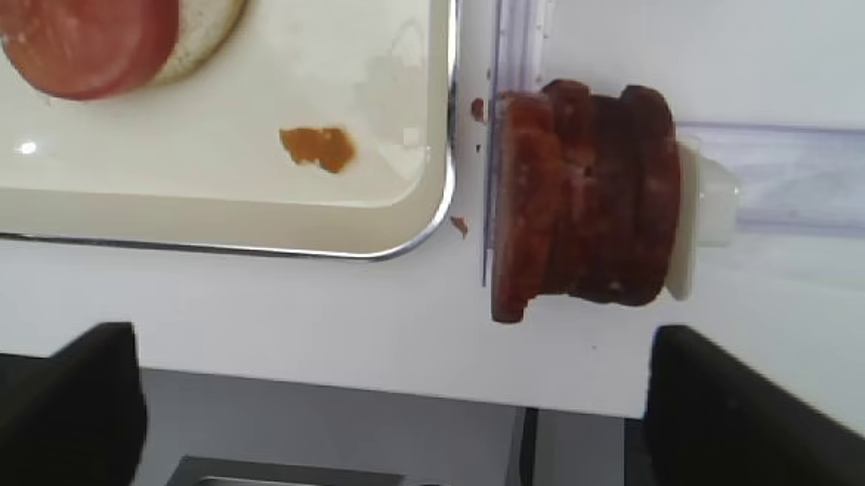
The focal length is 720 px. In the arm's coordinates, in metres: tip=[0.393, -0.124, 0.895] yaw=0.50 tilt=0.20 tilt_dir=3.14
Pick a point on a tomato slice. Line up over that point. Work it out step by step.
Tomato slice: at (85, 11)
Spot straight below the gripper: (452, 193)
Gap right in the picture ≈ -0.113 m
Gap up in the picture ≈ 0.052 m
Picture right, in the arm's axes = (cos(yaw), sin(yaw)) = (cos(0.50), sin(0.50)) = (0.878, 0.479)
Picture up, in the arm's axes = (-sin(yaw), cos(yaw)) = (-0.479, 0.878)
Move = gap right · picture right + gap up · picture up = -0.113 · (0.878, 0.479) + 0.052 · (-0.479, 0.878) = (-0.124, -0.008) m
Goal = tip + move = (0.393, -0.124) + (-0.124, -0.008) = (0.269, -0.132) m
Length of the move = √((-0.124)² + (-0.008)²) = 0.124 m
Lined up to begin with (within 0.02 m)? 0.124 ≥ 0.02, so no
